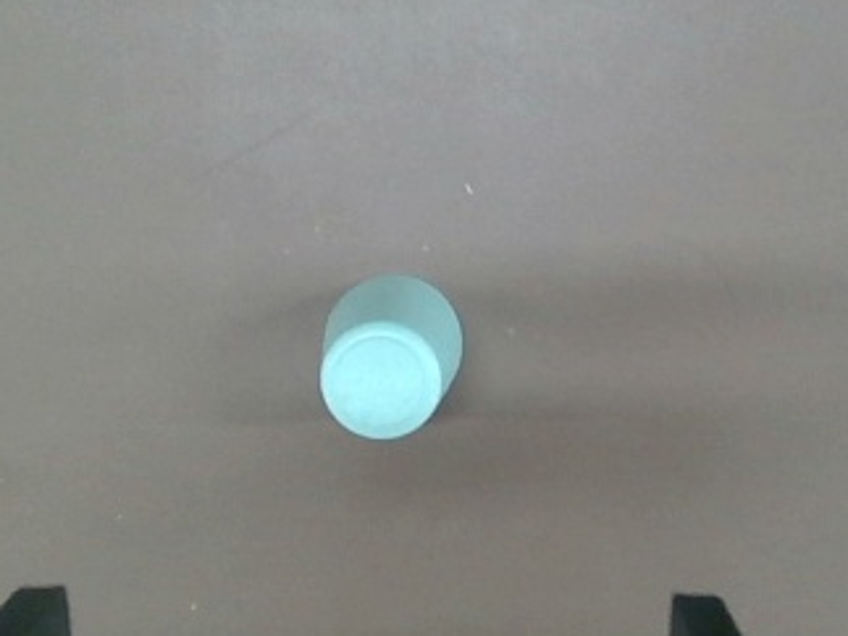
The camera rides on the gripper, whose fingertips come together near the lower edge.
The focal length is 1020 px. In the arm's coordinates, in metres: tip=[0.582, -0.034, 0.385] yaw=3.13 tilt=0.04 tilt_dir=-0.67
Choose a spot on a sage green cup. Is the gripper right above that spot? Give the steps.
Sage green cup: at (389, 358)
Where the gripper would land: (442, 292)
Offset right in the image ≈ -0.022 m
Offset up in the image ≈ -0.019 m
Image right, in the arm's axes = (cos(yaw), sin(yaw)) = (cos(3.13), sin(3.13)) = (-1.000, 0.012)
Image up, in the arm's axes = (-sin(yaw), cos(yaw)) = (-0.012, -1.000)
Move = offset right * image right + offset up * image up = -0.022 * (-1.000, 0.012) + (-0.019) * (-0.012, -1.000) = (0.022, 0.019) m
New position = tip + move = (0.582, -0.034) + (0.022, 0.019) = (0.604, -0.015) m
Distance to move = sqrt(0.022^2 + 0.019^2) = 0.029 m
Lined up (within 0.02 m)? 0.029 >= 0.02, so no
